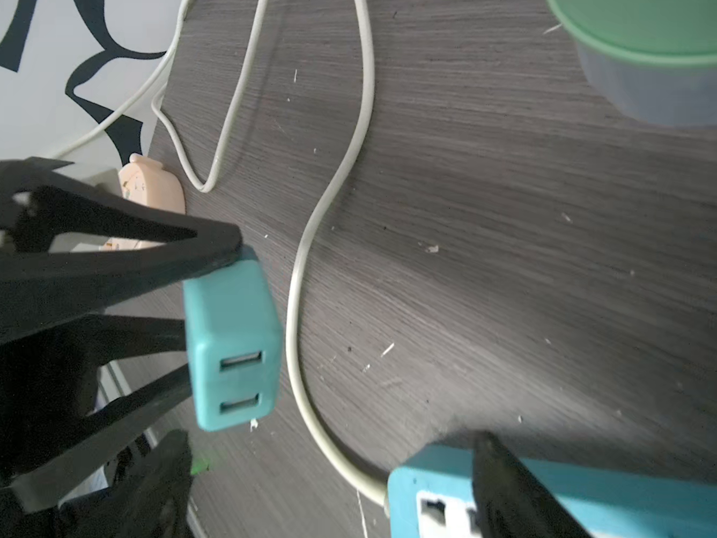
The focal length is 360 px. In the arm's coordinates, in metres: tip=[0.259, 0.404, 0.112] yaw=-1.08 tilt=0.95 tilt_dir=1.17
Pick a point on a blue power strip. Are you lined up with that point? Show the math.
Blue power strip: pixel (652, 519)
Spot straight below the gripper: (484, 399)
Offset right in the picture ≈ 0.057 m
Offset up in the picture ≈ -0.021 m
Picture right, in the arm's axes = (cos(yaw), sin(yaw)) = (cos(-1.08), sin(-1.08)) = (0.471, -0.882)
Picture up, in the arm's axes = (-sin(yaw), cos(yaw)) = (0.882, 0.471)
Move = offset right · picture right + offset up · picture up = 0.057 · (0.471, -0.882) + (-0.021) · (0.882, 0.471) = (0.008, -0.060) m
New position = tip + move = (0.259, 0.404) + (0.008, -0.060) = (0.267, 0.344) m
Distance to move = √(0.008² + (-0.060)²) = 0.061 m
Lined up (within 0.02 m)? 0.061 ≥ 0.02, so no
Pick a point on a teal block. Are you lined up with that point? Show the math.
Teal block: pixel (234, 329)
Spot straight below the gripper: (484, 399)
Offset right in the picture ≈ -0.028 m
Offset up in the picture ≈ 0.028 m
Picture right, in the arm's axes = (cos(yaw), sin(yaw)) = (cos(-1.08), sin(-1.08)) = (0.471, -0.882)
Picture up, in the arm's axes = (-sin(yaw), cos(yaw)) = (0.882, 0.471)
Move = offset right · picture right + offset up · picture up = -0.028 · (0.471, -0.882) + 0.028 · (0.882, 0.471) = (0.012, 0.038) m
New position = tip + move = (0.259, 0.404) + (0.012, 0.038) = (0.271, 0.442) m
Distance to move = √(0.012² + 0.038²) = 0.040 m
Lined up (within 0.02 m)? 0.040 ≥ 0.02, so no
